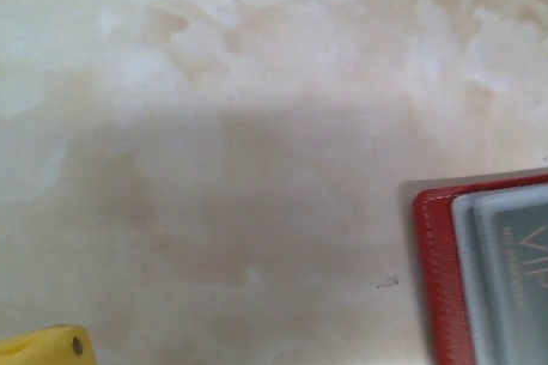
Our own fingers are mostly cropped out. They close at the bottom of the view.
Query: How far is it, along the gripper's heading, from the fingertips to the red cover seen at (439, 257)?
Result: 5.9 cm
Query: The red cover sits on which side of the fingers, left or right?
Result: right
